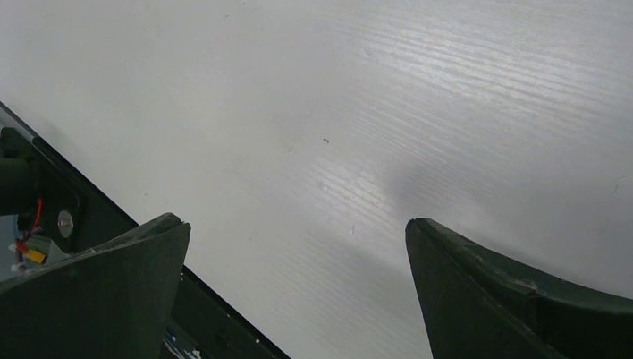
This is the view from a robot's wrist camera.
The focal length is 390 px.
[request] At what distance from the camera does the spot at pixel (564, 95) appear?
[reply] The camera is 0.177 m from the spot at pixel (564, 95).
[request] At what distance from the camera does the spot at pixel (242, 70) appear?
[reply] The camera is 0.273 m from the spot at pixel (242, 70).
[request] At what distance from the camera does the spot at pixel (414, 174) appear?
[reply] The camera is 0.214 m from the spot at pixel (414, 174).
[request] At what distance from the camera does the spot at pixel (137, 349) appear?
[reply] The camera is 0.105 m from the spot at pixel (137, 349).
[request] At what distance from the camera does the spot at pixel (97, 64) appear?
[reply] The camera is 0.367 m from the spot at pixel (97, 64).
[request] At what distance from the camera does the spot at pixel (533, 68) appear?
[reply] The camera is 0.182 m from the spot at pixel (533, 68).
